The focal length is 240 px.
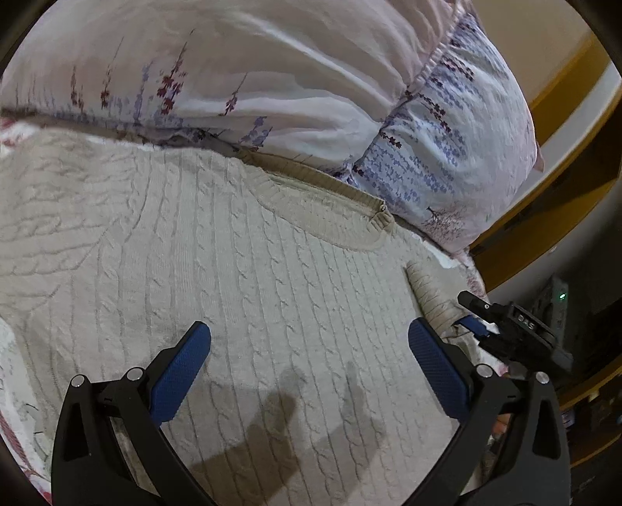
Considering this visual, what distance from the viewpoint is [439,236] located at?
1.400 feet

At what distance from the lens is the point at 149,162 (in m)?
0.151

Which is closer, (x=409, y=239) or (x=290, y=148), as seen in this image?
(x=290, y=148)

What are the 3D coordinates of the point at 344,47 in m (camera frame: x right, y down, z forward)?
(0.031, -0.185, 0.156)

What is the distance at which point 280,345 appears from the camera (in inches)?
5.67

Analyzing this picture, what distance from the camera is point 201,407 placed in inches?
3.73

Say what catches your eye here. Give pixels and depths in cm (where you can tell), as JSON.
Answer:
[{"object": "sleeve", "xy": [431, 296], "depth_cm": 26.4}, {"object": "beige cable-knit sweater", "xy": [241, 280]}]

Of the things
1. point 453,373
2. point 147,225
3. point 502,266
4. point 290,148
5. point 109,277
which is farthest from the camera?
point 502,266

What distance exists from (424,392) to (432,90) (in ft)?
1.233

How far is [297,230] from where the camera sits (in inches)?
8.57

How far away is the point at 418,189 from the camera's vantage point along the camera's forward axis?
1.102 ft

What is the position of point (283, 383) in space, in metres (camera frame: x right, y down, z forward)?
(-0.016, 0.079, 0.130)

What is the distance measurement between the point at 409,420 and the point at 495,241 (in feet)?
5.840

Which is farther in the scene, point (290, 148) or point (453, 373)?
point (290, 148)

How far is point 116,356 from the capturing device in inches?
3.18

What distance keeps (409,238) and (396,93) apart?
0.218m

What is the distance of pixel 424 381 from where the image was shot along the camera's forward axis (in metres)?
0.201

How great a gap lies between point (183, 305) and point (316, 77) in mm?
209
